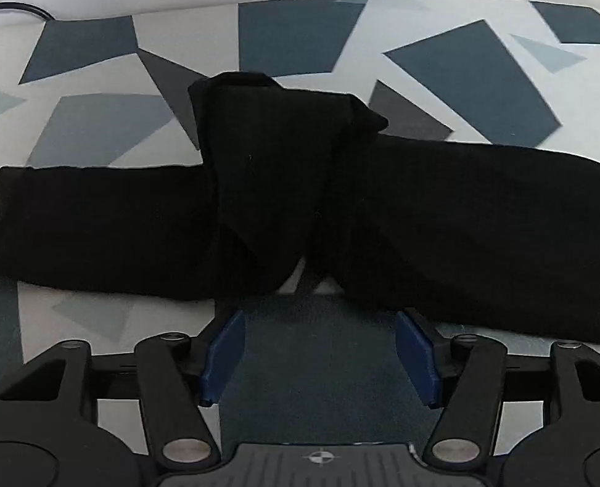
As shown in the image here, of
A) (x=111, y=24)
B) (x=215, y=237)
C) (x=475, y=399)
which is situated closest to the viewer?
(x=475, y=399)

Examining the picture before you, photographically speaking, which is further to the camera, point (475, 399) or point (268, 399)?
point (268, 399)

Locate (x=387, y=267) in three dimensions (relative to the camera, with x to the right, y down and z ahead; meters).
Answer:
(0.038, 0.011, 0.202)

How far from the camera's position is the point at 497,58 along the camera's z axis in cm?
29.9

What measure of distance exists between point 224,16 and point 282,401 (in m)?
0.298

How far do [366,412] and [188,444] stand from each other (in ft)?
0.404

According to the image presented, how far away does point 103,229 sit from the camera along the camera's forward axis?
8.83 inches

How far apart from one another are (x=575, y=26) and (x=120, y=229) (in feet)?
1.323

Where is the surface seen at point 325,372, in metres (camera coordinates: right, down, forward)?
(0.010, 0.053, 0.185)

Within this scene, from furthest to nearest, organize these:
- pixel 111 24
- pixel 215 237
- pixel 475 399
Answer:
1. pixel 111 24
2. pixel 215 237
3. pixel 475 399

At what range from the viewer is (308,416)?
17.5cm

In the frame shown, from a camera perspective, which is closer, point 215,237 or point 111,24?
point 215,237

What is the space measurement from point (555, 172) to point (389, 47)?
152 mm

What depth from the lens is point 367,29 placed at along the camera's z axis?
12.64 inches

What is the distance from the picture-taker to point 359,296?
0.200m

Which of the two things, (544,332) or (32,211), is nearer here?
(544,332)

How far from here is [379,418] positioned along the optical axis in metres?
0.173

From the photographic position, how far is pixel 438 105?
27.0 cm

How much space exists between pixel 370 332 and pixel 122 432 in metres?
0.113

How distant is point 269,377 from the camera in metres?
0.185

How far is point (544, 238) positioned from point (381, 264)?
85mm

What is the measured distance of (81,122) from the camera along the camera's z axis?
28.0 centimetres

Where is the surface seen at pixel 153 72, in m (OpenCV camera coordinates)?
(-0.106, -0.120, 0.303)
